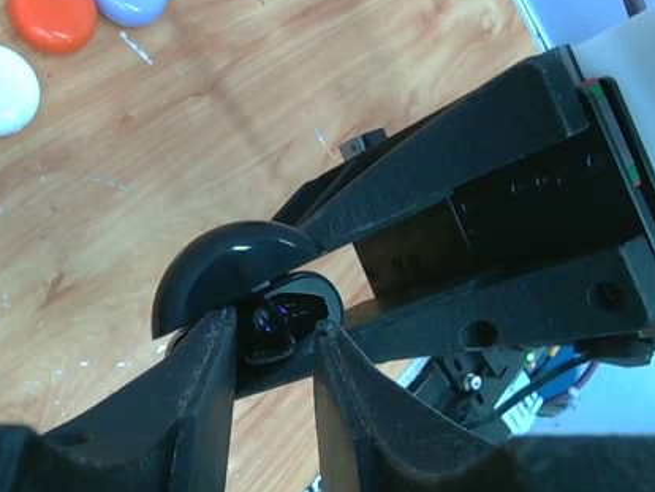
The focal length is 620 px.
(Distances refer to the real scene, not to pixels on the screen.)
(1) how far apart pixel (x=647, y=24) and pixel (x=622, y=92)
Solution: 0.6 inches
(2) Could you check which is nearer to the camera, pixel (x=366, y=200) or pixel (x=478, y=24)?
Solution: pixel (x=366, y=200)
(3) How far is pixel (x=100, y=113) from me, looking through this camera?
Solution: 14.1 inches
(4) Can you tell how far pixel (x=622, y=92) is from the camera?
Solution: 6.3 inches
